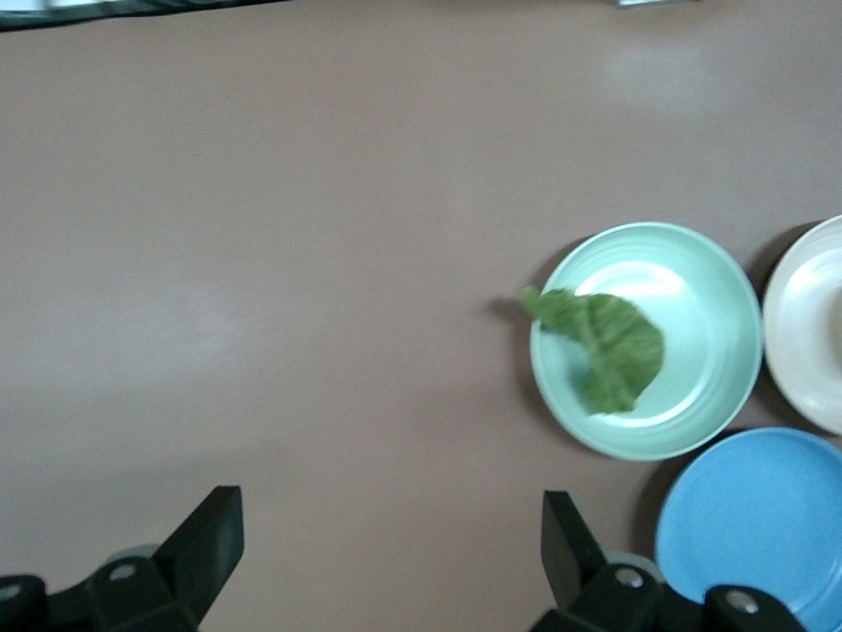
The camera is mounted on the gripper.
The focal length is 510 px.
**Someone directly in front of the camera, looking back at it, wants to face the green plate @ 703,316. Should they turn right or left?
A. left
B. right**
A. left

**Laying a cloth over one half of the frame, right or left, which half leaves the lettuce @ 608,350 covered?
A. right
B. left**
A. right

